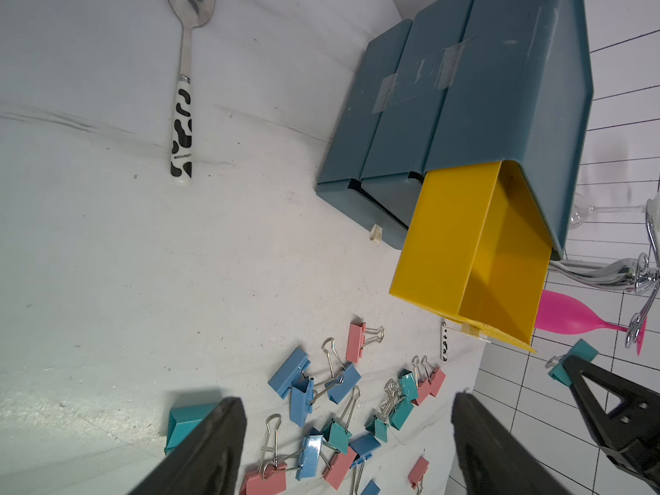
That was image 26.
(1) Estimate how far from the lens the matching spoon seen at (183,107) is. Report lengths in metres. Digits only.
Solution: 0.24
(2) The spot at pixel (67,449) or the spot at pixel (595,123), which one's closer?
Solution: spot at pixel (67,449)
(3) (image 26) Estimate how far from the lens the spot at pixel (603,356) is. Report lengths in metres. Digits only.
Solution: 0.65
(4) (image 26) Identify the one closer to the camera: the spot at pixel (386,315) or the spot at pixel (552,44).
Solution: spot at pixel (552,44)
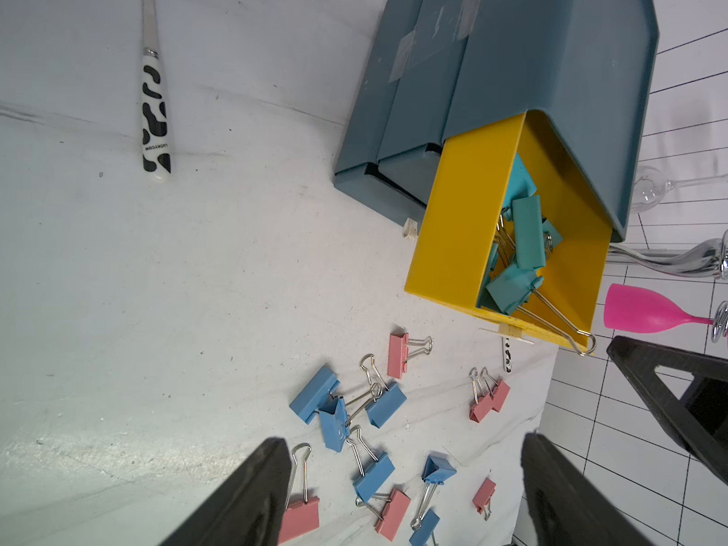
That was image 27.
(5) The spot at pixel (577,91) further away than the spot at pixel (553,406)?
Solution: No
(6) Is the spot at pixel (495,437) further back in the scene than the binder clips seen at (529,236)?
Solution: Yes
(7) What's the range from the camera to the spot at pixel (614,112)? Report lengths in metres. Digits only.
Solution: 0.21
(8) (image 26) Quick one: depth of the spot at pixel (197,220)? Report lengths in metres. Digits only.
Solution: 0.26
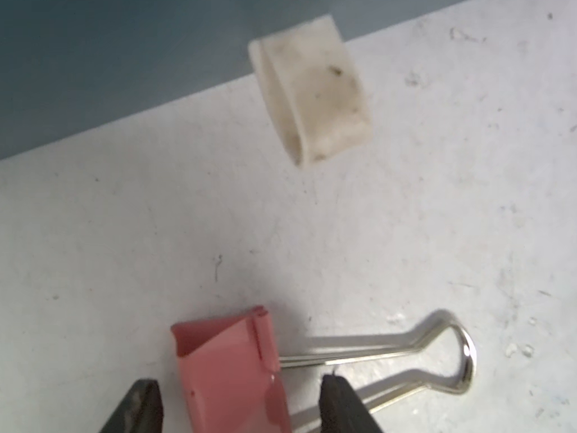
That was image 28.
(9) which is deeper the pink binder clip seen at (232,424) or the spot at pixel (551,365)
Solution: spot at pixel (551,365)
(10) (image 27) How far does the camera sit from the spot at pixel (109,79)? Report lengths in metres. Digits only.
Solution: 0.23
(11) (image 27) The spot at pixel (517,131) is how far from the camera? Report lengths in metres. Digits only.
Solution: 0.16
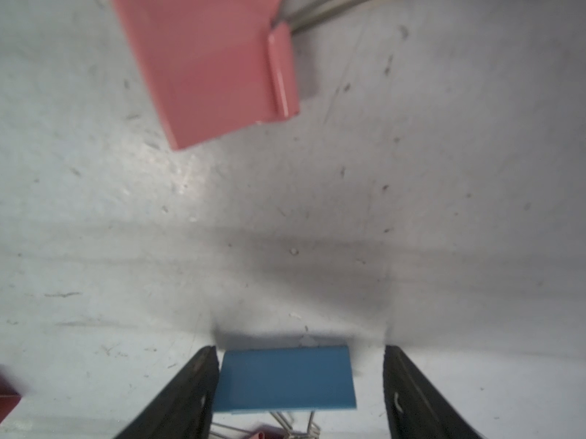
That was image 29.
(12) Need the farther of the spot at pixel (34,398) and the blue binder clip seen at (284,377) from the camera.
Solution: spot at pixel (34,398)
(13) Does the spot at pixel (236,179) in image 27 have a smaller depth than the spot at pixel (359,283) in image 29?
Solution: No
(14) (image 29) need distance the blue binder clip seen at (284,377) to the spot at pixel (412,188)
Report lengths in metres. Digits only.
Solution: 0.08
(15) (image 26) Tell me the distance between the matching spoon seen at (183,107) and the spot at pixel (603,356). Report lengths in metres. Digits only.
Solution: 0.96
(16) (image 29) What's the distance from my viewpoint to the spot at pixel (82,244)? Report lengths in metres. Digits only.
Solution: 0.07
